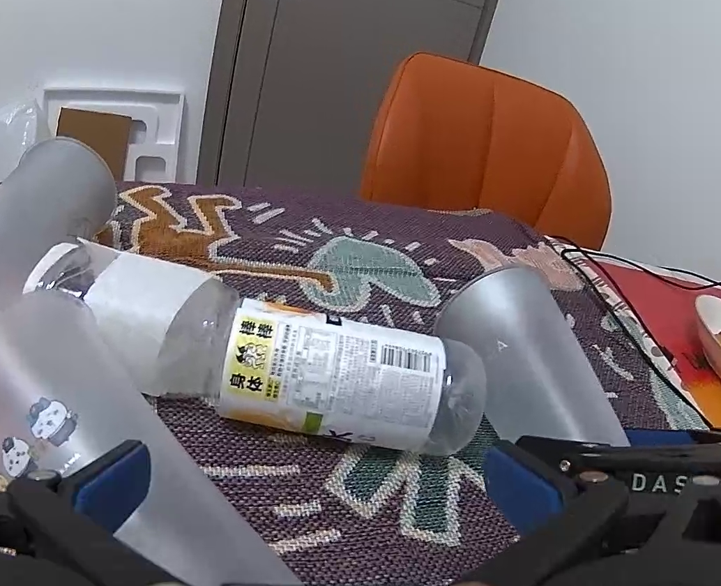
point column 219, row 10 depth estimate: 136.2 centimeters
range to point column 625, row 335: 42.9 centimeters
camera depth of point column 131, row 33: 131.8 centimeters
point column 642, row 451 depth estimate: 17.0 centimeters
camera distance difference point column 549, row 373 vs point column 392, row 575: 5.1 centimeters
depth at point column 321, row 554: 20.9 centimeters
